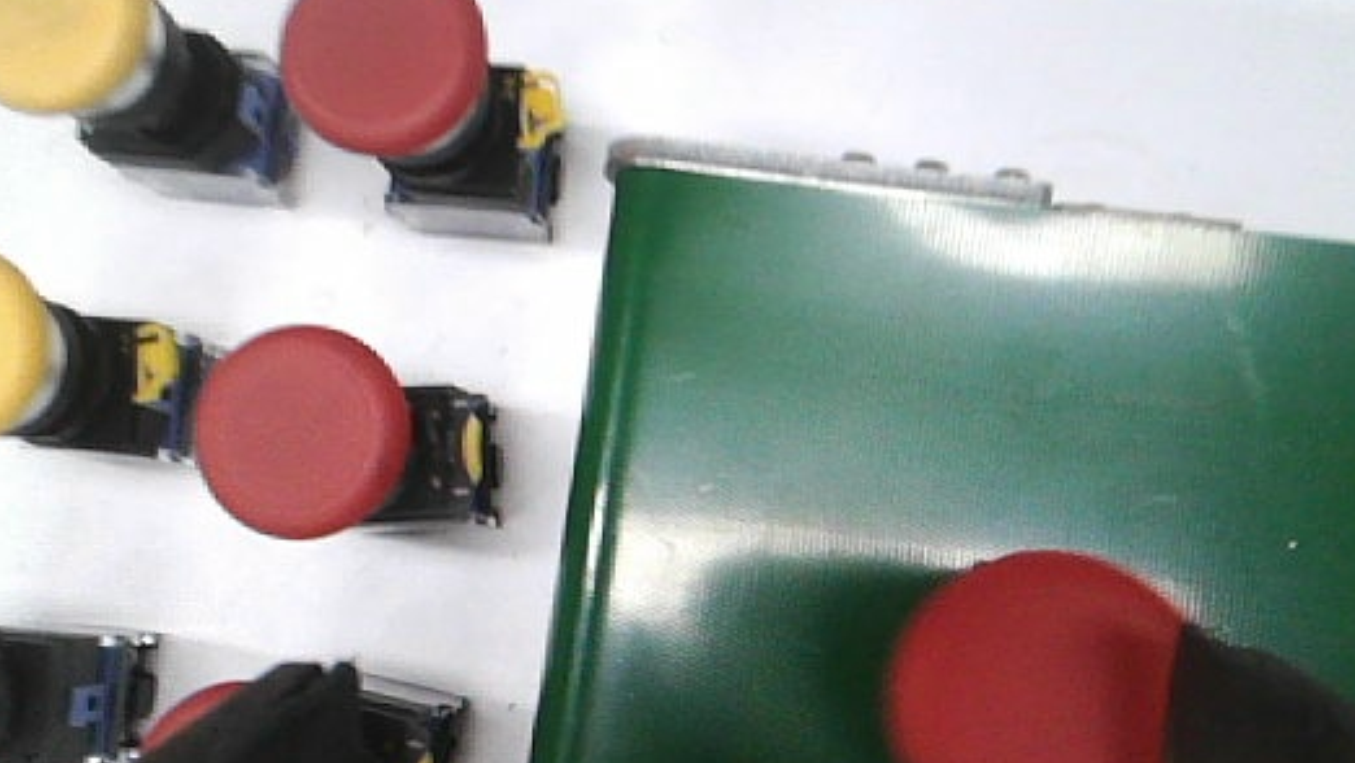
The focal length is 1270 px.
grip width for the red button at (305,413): 0.038m.
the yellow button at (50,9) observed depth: 0.235m.
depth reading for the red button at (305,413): 0.225m.
